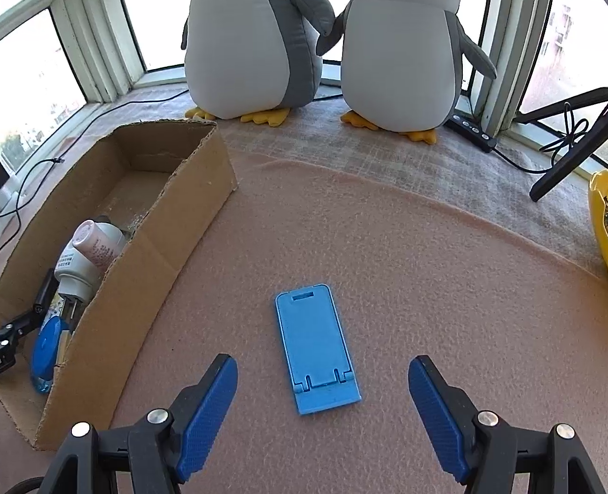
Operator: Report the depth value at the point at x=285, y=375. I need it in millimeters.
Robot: 159 mm
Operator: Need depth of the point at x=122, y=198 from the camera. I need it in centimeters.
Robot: 26.2 cm
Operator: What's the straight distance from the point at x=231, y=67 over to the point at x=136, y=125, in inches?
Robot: 4.7 in
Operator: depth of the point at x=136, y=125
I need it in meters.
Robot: 0.237 m
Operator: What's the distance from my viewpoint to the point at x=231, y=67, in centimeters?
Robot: 27.1 cm
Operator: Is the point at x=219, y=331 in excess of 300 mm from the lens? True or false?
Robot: false
